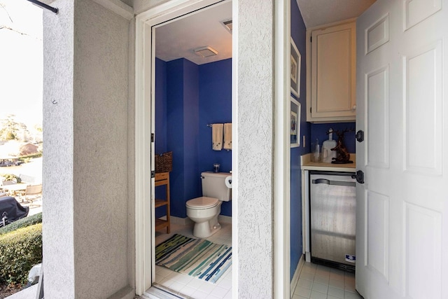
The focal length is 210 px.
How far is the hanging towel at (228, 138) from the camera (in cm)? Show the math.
Endpoints: (228, 123), (227, 149)
Physical span ≈ 38.8 cm
Apparent span = √((228 - 227)² + (149 - 123)²) = 26 px
Distance = focal length × physical span / apparent span = 210 × 38.8 / 26 = 313.4 cm
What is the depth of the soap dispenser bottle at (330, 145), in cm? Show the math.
Endpoints: (330, 128), (328, 163)
Physical span ≈ 38.3 cm
Apparent span = √((330 - 328)² + (163 - 128)²) = 35 px
Distance = focal length × physical span / apparent span = 210 × 38.3 / 35 = 229.8 cm
